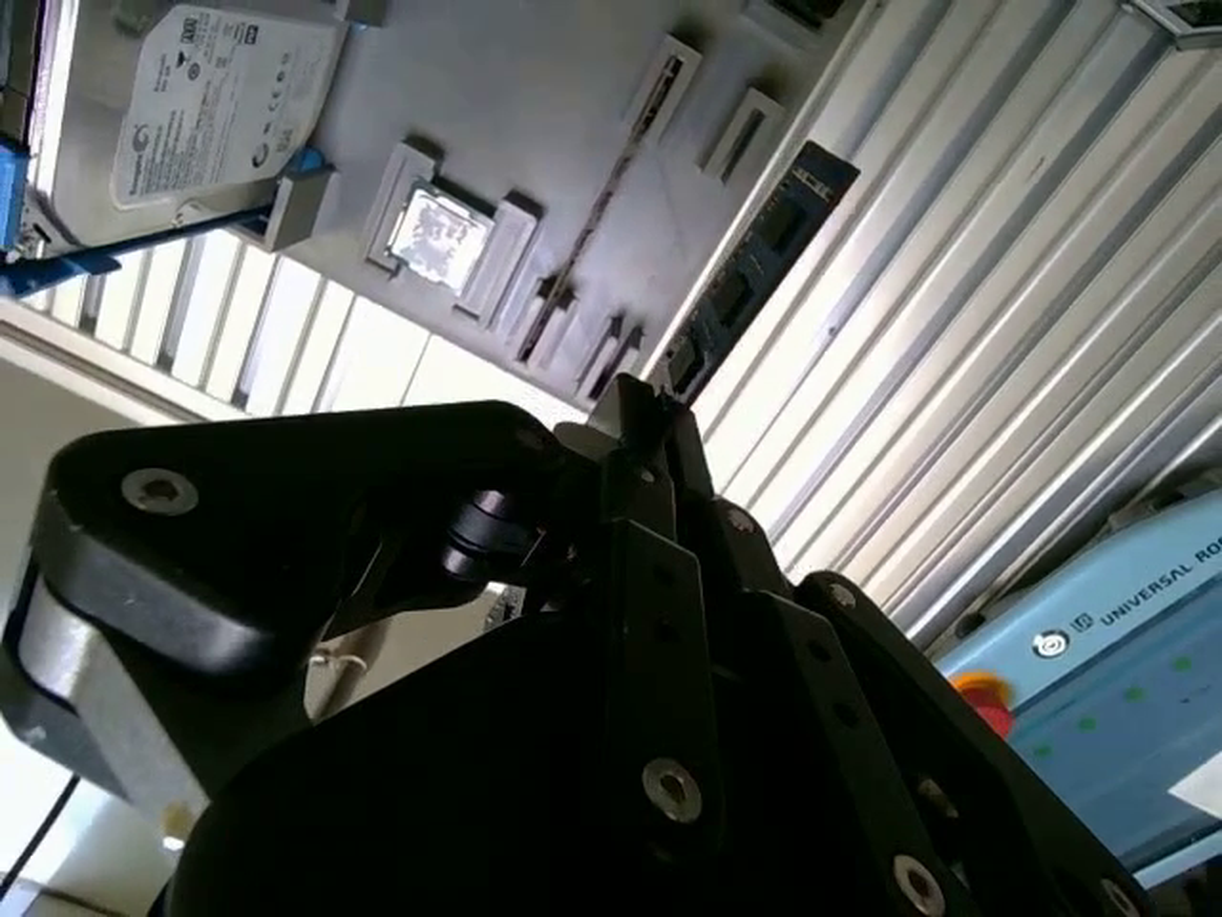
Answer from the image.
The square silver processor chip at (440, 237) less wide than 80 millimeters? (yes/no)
yes

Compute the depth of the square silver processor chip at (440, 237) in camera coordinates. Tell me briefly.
In camera coordinates, the square silver processor chip at (440, 237) has a depth of 319 millimeters.

